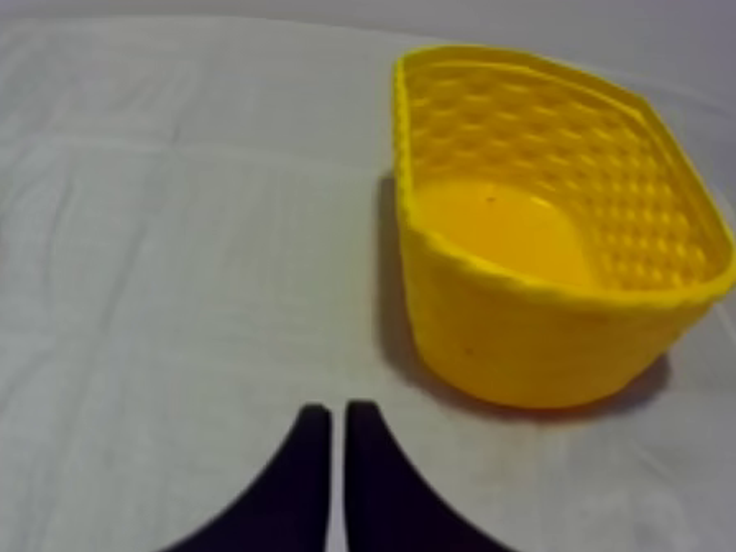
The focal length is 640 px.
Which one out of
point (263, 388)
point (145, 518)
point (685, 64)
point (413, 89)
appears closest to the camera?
point (145, 518)

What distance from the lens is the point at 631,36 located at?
0.614 meters

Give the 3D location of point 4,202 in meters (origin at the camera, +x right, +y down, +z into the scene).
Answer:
(-0.239, -0.048, 0.369)

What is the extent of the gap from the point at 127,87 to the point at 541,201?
34.3cm

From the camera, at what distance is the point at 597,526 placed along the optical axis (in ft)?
0.926

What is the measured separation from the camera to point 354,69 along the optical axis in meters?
0.560

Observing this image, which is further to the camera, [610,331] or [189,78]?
[189,78]

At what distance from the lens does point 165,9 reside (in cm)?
58.6

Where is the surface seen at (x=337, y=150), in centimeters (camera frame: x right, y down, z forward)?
(-2.2, -9.3, 46.8)

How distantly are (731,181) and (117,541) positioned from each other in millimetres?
597

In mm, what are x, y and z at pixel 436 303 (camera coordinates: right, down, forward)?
(31, 12, 290)

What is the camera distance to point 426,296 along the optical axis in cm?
29.3

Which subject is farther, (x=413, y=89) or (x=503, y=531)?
(x=413, y=89)

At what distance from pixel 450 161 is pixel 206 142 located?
17.7 centimetres

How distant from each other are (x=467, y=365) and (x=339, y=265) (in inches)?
4.44

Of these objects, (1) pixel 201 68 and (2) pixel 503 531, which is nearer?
(2) pixel 503 531

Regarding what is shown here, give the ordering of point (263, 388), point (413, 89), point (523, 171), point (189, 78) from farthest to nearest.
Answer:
point (189, 78) → point (523, 171) → point (413, 89) → point (263, 388)

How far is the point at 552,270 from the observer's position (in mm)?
402

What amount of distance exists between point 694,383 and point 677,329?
0.102m

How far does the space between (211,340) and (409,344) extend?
4.22 inches

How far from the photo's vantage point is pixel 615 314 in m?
0.260

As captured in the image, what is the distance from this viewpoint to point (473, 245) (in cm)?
40.5

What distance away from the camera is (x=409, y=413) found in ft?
1.033
